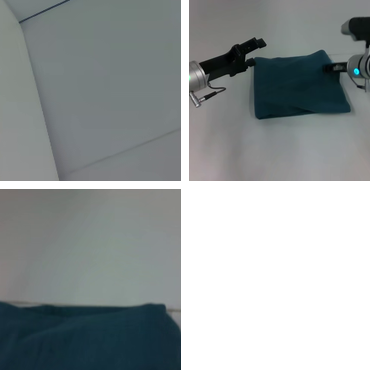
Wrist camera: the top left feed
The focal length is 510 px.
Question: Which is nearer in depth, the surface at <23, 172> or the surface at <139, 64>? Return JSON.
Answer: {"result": "surface at <23, 172>"}

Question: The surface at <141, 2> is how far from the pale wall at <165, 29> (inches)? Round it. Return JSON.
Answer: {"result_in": 4}

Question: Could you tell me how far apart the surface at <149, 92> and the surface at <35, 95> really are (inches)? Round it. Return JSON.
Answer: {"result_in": 9}

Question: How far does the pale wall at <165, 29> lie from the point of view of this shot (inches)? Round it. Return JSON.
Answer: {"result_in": 40}

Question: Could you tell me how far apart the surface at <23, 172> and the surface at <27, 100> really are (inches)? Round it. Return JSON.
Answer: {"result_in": 9}

